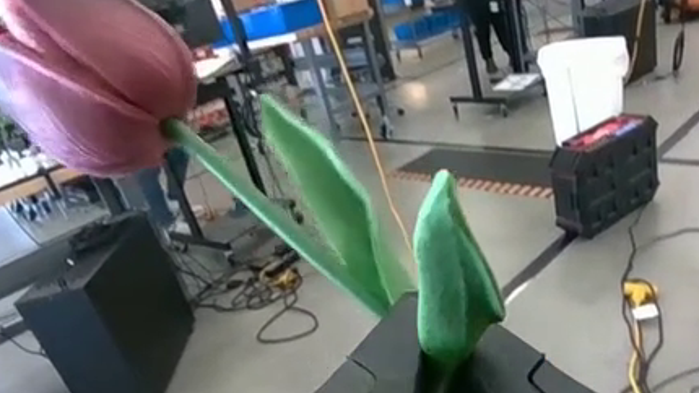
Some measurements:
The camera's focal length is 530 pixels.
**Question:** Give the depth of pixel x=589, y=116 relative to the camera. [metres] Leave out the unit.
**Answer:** 2.74

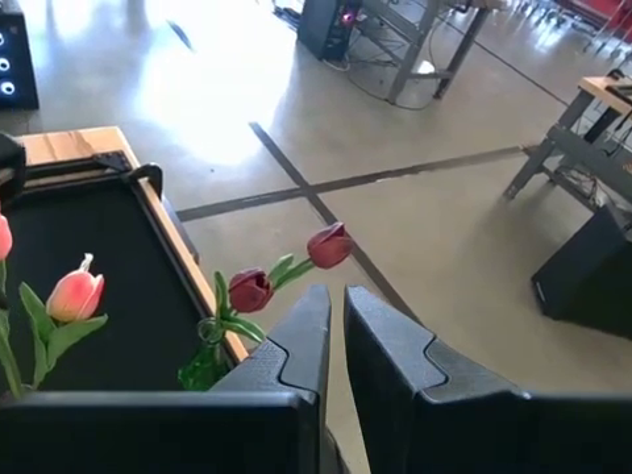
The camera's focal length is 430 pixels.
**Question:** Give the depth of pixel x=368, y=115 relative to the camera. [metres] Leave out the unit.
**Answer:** 3.07

